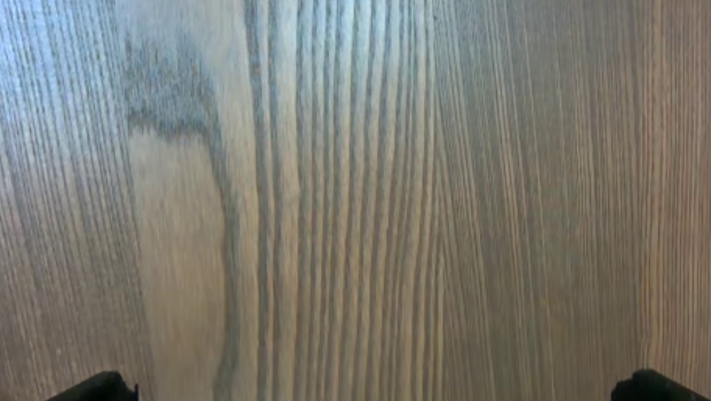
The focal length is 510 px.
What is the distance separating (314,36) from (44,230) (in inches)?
6.28

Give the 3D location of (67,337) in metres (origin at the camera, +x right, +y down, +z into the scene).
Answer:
(-0.140, 0.067, 0.249)

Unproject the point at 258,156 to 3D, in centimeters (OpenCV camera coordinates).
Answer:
(-4.8, -2.1, 25.6)

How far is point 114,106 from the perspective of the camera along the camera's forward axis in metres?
0.247

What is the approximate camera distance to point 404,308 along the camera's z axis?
0.880ft

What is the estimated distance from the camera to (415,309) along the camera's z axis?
0.269 m

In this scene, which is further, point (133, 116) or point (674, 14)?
point (674, 14)

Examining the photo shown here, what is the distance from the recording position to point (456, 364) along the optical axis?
0.273 meters

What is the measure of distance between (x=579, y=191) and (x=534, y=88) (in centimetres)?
6.3

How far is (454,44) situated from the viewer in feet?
0.867

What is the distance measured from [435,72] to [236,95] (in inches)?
4.00

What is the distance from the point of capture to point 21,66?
24.1 cm

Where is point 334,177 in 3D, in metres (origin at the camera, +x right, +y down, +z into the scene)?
(-0.010, -0.012, 0.260)

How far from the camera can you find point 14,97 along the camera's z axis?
242mm

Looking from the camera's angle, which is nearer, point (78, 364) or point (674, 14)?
point (78, 364)

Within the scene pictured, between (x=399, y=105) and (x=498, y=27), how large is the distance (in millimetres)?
67

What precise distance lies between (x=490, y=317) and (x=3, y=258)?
245 mm

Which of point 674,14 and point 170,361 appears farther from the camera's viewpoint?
point 674,14

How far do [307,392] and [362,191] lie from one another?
0.110 meters

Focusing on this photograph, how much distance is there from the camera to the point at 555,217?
0.276m

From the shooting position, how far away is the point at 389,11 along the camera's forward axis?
0.852 feet
